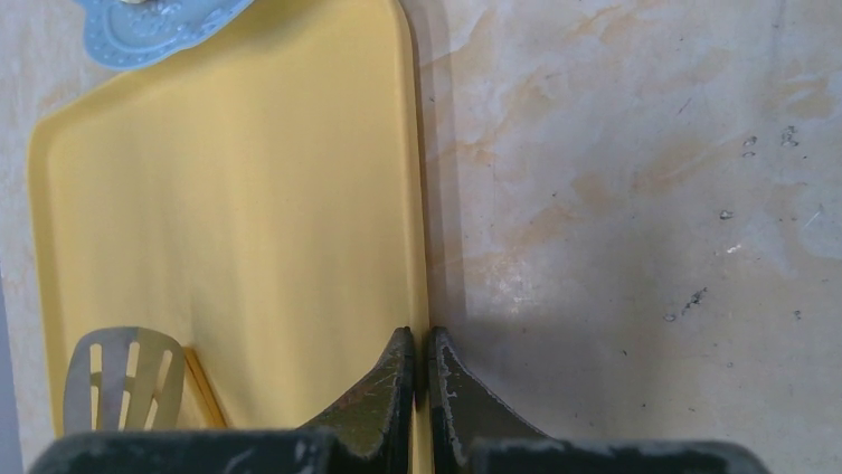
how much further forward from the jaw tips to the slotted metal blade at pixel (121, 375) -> about 2.1 cm
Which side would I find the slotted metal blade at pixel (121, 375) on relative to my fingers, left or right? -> left
